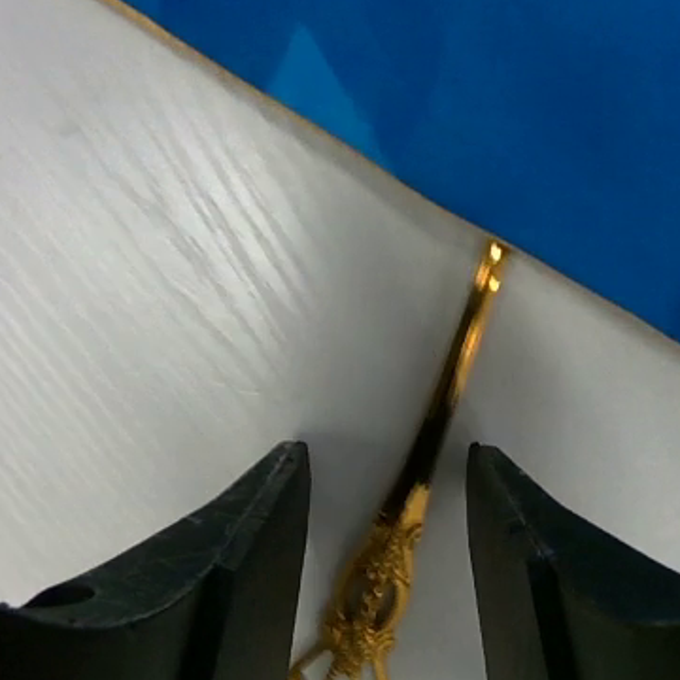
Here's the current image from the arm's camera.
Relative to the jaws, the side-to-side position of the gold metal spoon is 0.4cm to the left.
